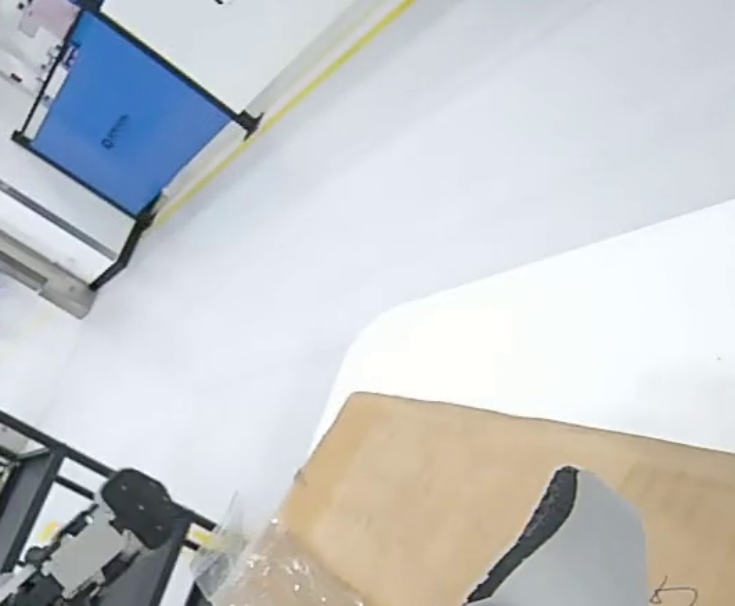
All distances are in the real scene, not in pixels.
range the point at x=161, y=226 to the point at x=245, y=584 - 15 feet.
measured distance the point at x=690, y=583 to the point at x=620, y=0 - 7 feet.
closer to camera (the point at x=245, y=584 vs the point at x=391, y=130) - The point at x=245, y=584.
